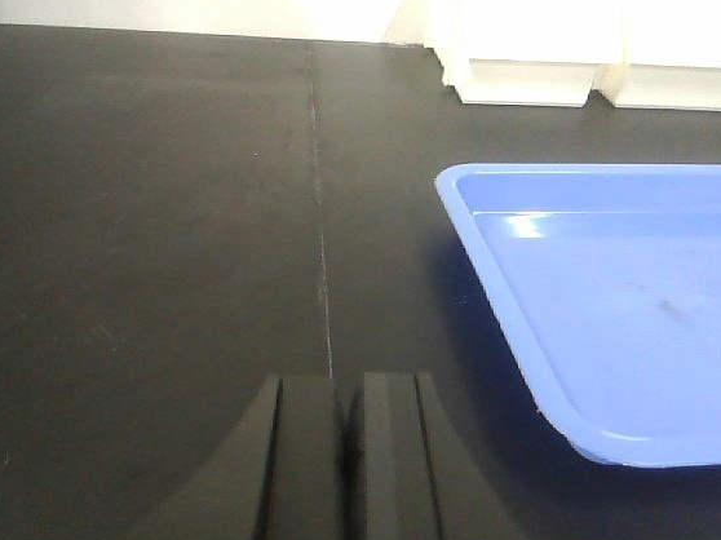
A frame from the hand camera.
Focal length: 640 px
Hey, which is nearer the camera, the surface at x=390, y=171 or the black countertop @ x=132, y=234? black countertop @ x=132, y=234
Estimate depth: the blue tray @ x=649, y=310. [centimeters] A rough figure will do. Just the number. 38
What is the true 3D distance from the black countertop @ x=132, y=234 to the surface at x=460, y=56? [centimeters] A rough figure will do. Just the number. 38
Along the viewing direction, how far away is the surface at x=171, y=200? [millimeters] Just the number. 448
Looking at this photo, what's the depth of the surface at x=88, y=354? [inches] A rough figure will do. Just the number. 13
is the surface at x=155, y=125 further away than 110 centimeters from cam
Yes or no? No
